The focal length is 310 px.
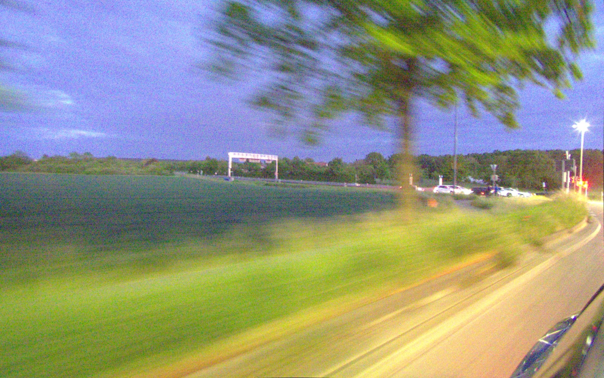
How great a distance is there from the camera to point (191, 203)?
28.4m

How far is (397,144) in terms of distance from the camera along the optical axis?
643 centimetres

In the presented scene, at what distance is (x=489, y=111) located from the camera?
28.0 feet

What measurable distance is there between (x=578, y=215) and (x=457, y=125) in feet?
109

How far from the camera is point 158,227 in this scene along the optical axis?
50.4ft

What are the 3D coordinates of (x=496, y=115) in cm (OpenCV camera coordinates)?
(551, -187, 865)

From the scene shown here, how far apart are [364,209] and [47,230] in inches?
776

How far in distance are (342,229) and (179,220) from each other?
9239 millimetres

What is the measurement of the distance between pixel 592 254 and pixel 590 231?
353 centimetres

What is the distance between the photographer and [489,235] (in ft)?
17.3

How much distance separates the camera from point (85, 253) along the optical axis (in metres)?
10.7

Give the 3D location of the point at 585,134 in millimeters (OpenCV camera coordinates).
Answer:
(44120, -7556, 47937)

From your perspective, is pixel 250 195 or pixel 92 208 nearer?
pixel 92 208

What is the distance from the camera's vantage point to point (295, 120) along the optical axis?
8582 mm

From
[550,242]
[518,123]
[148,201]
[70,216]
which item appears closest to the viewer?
[550,242]

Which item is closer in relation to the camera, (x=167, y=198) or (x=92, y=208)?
(x=92, y=208)

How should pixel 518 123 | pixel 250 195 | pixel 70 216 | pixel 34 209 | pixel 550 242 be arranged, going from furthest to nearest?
pixel 250 195
pixel 34 209
pixel 70 216
pixel 518 123
pixel 550 242

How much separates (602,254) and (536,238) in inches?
47.4

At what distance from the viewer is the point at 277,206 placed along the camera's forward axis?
2605cm

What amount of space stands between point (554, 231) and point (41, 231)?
63.2ft

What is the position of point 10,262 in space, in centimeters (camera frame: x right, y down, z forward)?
(-865, 222, 939)

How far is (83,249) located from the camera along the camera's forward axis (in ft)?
36.3

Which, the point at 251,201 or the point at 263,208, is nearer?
the point at 263,208
